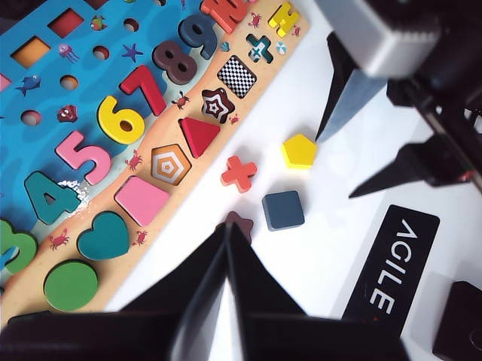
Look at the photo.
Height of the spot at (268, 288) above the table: 0.244 meters
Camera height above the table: 0.318 meters
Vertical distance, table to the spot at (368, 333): 0.276 meters
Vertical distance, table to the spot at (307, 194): 0.000 meters
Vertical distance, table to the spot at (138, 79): 0.037 meters
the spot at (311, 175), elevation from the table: 0.000 meters
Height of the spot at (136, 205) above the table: 0.017 meters
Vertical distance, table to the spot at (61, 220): 0.023 meters
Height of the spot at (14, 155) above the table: 0.038 meters
